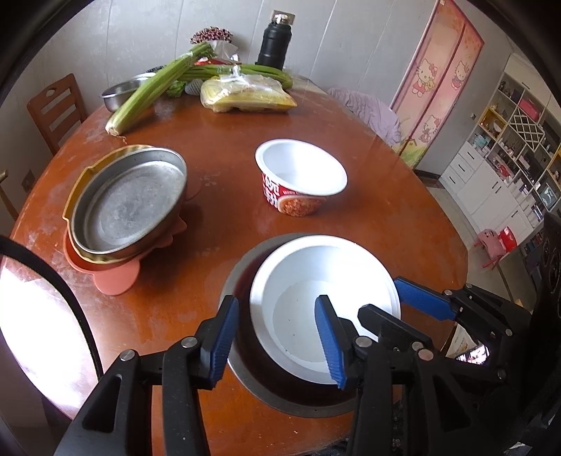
Give me the direct distance from the steel bowl located at (x=245, y=354) to the round table located at (x=368, y=225).
Answer:
approx. 235 mm
Which one is less deep in the scene, the round table located at (x=368, y=225) or the white bowl located at (x=297, y=315)?
Answer:
the white bowl
How far back from the lens is the steel bowl located at (x=245, y=354)?
Answer:
approx. 120 mm
The white bowl located at (x=297, y=315) is how far from pixel (x=178, y=96)?
Answer:
approx. 596 mm
How far off is pixel (x=329, y=71) from whoever took this picture?
Answer:
approx. 980 mm
Find which of pixel (x=116, y=228) and pixel (x=458, y=297) lies farther from the camera.
Answer:
pixel (x=116, y=228)
Which one is closer up, pixel (x=137, y=143) or pixel (x=410, y=343)?
Answer:
pixel (x=410, y=343)
Need to know the nearer one: pixel (x=220, y=421) or pixel (x=178, y=96).
Answer:
pixel (x=220, y=421)
